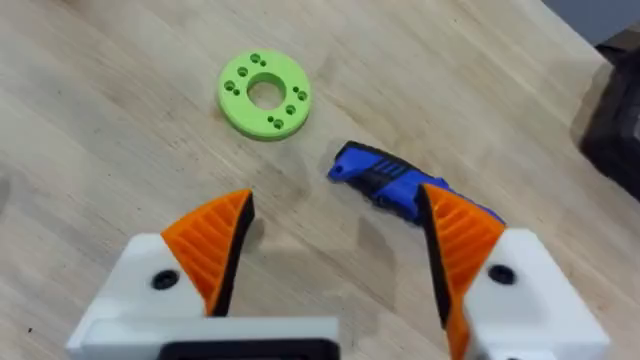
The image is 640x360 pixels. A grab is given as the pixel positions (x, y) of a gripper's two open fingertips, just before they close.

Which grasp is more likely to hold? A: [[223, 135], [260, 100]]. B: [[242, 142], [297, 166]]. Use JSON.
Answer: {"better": "A", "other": "finger_hits_object"}

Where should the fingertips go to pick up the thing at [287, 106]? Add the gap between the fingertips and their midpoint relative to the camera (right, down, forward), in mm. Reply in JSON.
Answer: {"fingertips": [[257, 148], [312, 85]], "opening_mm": 90, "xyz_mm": [-38, -59, 368]}

